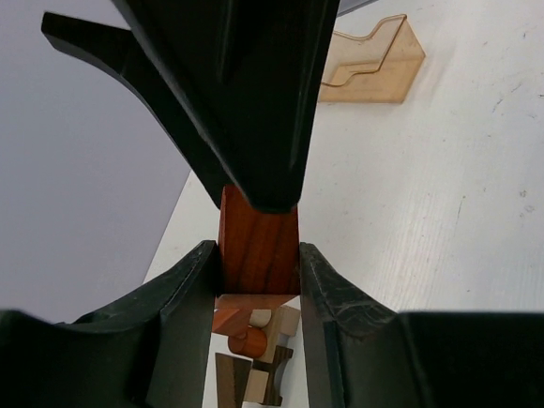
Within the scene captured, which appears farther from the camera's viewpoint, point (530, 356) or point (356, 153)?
point (356, 153)

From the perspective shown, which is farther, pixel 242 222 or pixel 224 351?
pixel 224 351

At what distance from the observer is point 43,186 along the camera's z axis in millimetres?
587

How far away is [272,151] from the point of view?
3.60 inches

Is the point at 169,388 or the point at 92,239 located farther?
the point at 92,239

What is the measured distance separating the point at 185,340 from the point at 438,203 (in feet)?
1.100

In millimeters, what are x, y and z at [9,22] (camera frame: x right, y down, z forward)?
(-392, -272, 550)

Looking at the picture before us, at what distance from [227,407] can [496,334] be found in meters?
0.373

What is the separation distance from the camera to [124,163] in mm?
674

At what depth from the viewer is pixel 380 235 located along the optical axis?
0.394 metres

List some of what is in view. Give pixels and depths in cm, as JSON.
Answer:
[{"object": "tower", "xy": [256, 356], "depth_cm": 37.1}, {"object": "tan stepped slab", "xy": [373, 66], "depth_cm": 42.0}]

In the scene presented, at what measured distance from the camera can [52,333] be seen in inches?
1.61

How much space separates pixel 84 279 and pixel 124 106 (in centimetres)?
31.5

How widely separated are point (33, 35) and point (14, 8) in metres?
0.039

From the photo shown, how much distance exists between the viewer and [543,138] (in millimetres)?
323

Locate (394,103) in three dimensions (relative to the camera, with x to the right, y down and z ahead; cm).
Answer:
(15.3, -12.5, 46.0)

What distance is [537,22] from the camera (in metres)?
0.374

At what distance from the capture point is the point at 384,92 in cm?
45.1
